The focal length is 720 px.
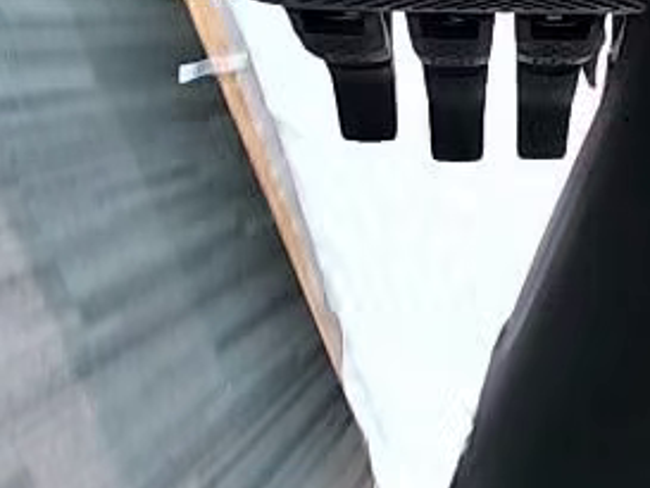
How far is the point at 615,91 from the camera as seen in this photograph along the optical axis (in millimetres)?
69

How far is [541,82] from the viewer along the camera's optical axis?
161 millimetres

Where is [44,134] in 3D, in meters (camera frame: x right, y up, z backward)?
(-0.344, 0.145, -1.026)

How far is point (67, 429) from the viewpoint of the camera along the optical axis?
964 mm

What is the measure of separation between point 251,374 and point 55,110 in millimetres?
486

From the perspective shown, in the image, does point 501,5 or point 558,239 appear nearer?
point 558,239

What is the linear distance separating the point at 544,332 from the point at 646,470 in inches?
0.70

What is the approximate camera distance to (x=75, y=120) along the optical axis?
1072mm

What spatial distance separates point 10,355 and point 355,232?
409 millimetres

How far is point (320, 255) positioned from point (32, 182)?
1.281 ft

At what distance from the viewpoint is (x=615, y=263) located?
69 millimetres

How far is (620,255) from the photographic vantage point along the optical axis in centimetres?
6.9

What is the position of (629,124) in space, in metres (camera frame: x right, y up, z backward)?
(0.030, 0.011, -0.066)

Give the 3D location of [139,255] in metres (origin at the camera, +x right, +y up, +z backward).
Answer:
(-0.245, -0.011, -1.107)

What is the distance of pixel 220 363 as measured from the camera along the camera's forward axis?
118.9cm

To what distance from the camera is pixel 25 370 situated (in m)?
0.936

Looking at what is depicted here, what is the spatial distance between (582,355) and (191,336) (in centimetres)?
110.5

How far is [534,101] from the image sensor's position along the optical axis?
15.3 centimetres

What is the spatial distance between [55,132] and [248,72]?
1.138ft
